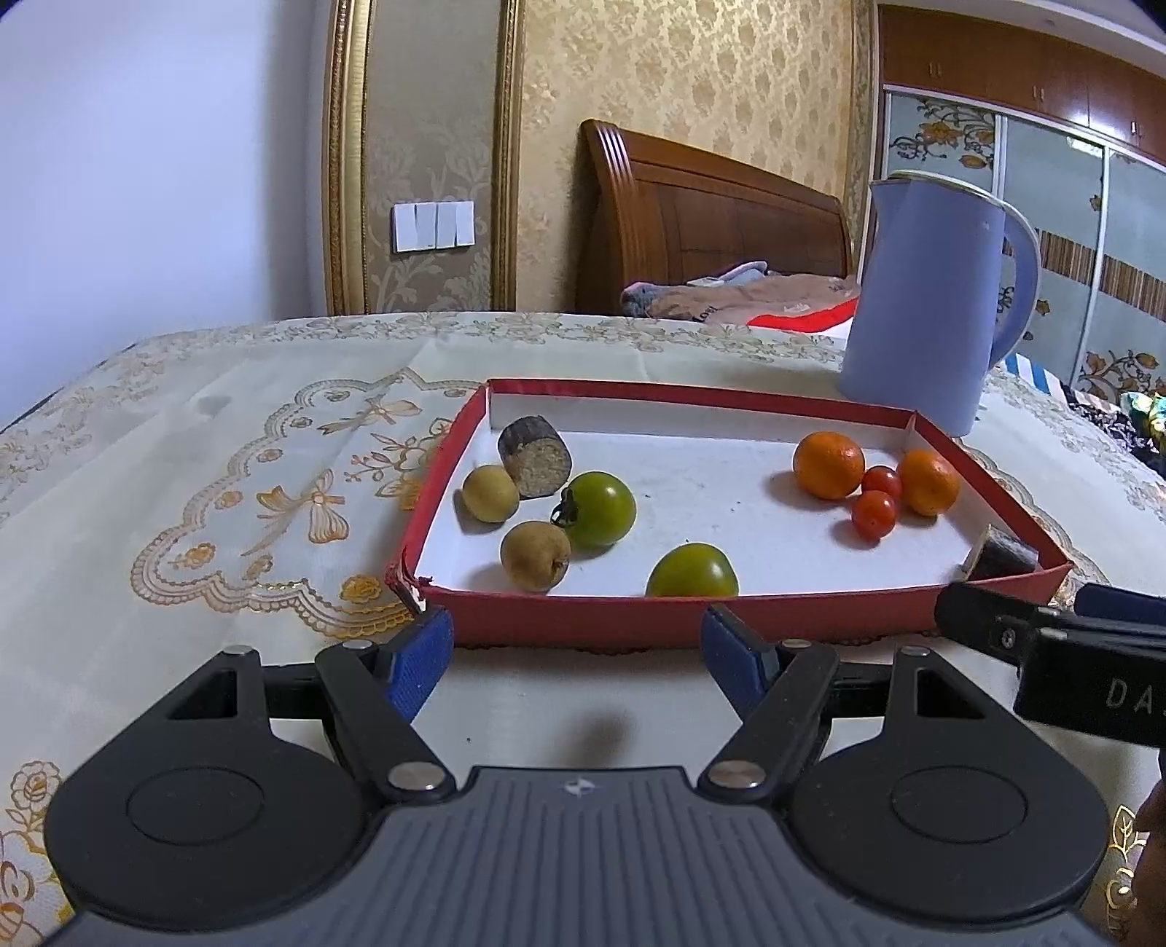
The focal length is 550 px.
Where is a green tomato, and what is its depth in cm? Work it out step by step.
Pixel: (597, 511)
Edges: (570, 482), (621, 539)
Span in the image = √((621 - 570)² + (539 - 482)²) = 76 px
Real span ≈ 3.4 cm
Distance = focal length × real span / span in the image = 550 × 3.4 / 76 = 24.6 cm
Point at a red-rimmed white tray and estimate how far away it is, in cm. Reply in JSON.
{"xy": [706, 458], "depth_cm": 33.4}
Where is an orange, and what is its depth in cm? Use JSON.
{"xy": [828, 462], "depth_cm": 28.2}
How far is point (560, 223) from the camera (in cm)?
117.9
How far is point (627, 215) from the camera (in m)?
1.172
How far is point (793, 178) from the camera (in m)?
1.915
